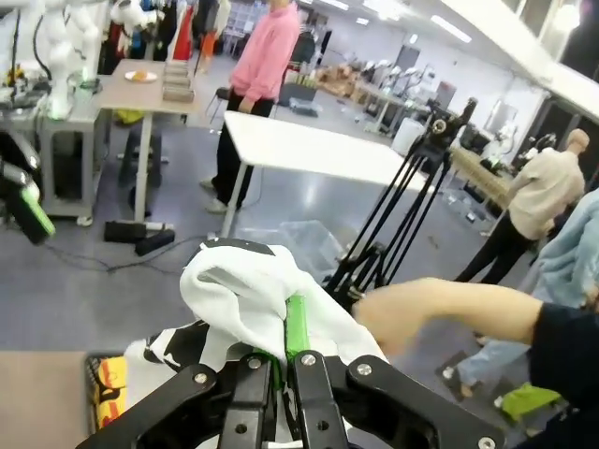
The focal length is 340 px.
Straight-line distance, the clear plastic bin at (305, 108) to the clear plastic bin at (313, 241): 334 cm.
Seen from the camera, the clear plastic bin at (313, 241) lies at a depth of 249 cm.
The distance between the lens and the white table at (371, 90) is 592 cm.
